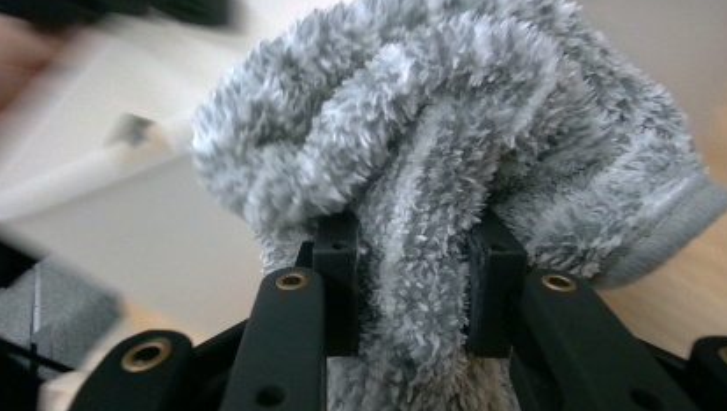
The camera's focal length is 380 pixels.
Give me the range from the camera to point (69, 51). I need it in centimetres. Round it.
25
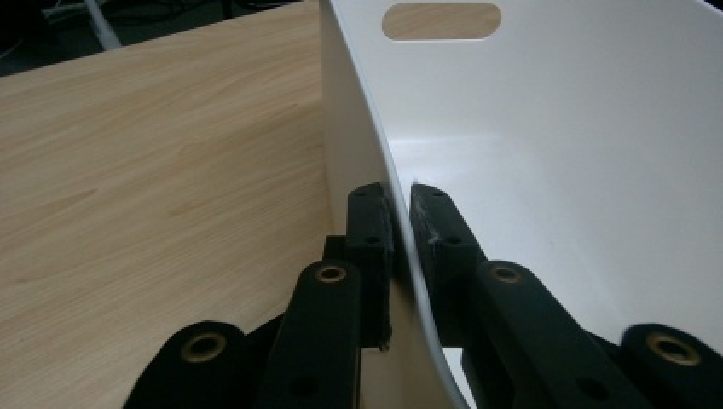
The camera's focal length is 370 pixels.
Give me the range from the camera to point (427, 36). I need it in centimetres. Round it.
45
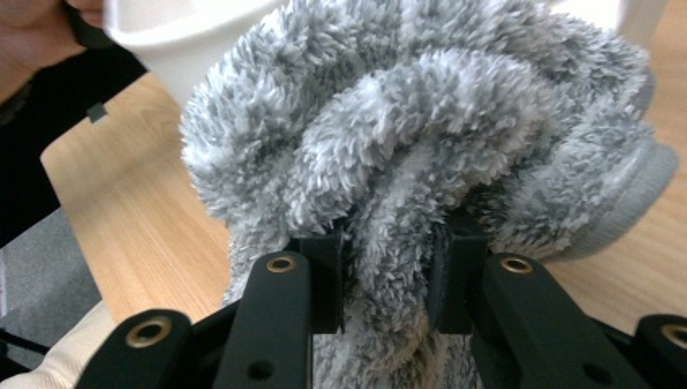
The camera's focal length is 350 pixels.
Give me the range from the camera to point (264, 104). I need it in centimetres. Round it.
8
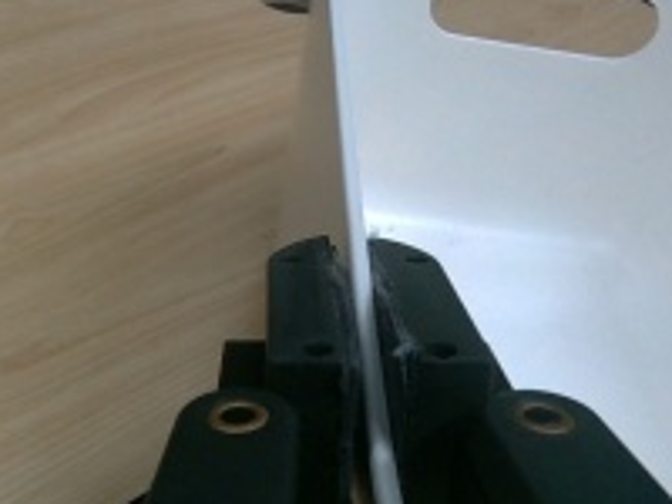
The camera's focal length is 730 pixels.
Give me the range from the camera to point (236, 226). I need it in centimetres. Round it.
31
